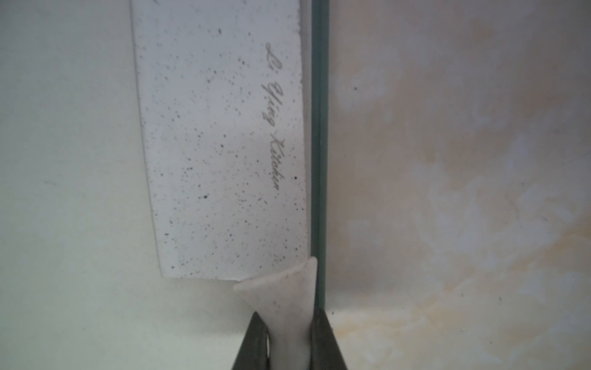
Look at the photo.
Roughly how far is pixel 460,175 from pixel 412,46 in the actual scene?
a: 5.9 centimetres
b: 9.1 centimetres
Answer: a
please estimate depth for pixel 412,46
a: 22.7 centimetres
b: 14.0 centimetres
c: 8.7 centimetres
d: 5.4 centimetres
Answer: c
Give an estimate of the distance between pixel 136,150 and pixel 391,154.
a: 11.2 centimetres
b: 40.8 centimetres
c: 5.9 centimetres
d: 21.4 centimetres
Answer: a
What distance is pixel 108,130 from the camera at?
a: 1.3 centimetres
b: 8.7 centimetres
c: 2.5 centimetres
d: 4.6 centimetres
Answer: b
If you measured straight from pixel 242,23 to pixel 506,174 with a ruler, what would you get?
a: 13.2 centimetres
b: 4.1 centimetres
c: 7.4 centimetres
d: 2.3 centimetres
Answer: a
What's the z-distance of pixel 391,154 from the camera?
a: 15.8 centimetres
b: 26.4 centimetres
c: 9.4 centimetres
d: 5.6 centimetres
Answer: c
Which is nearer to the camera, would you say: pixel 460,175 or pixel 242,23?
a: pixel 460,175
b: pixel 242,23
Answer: b
